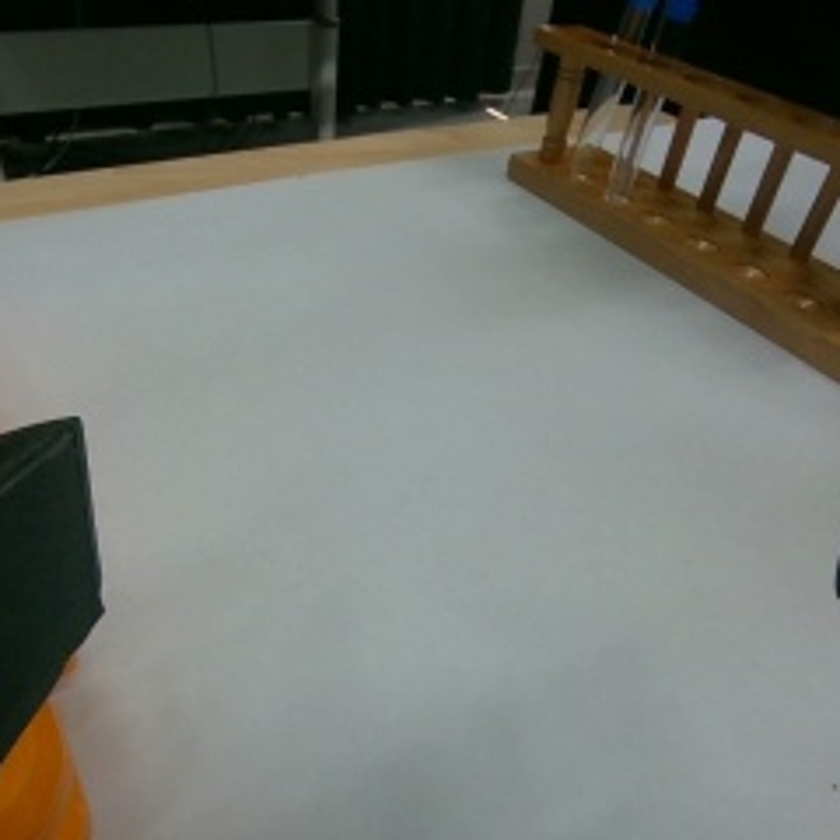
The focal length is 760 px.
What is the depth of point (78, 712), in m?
0.178
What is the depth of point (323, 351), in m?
0.303
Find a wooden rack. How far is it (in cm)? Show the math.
Position in the image: (831, 313)
Endpoints: (709, 298), (780, 104)
Apparent span = √((780 - 709)² + (298 - 104)²) = 207 px
Real span ≈ 8.7 cm
Distance from the camera = focal length · real span / apparent span = 760 · 8.7 / 207 = 31.9 cm
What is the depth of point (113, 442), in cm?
25.1
